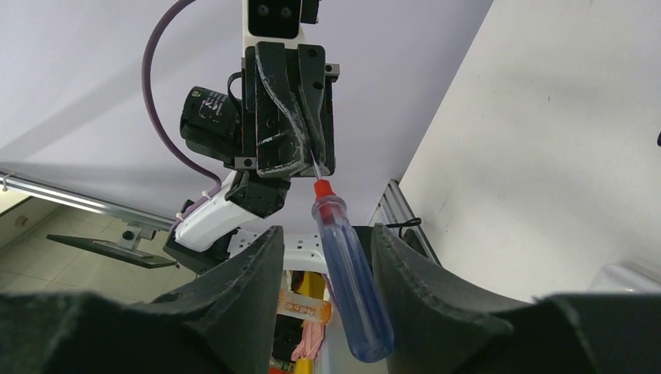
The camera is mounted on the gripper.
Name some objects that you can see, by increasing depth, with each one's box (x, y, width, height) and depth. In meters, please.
white plastic object: [589, 264, 72, 29]; 0.262 m
white plastic object: [242, 0, 64, 55]; 0.274 m
pink cord bundle: [292, 321, 32, 41]; 1.026 m

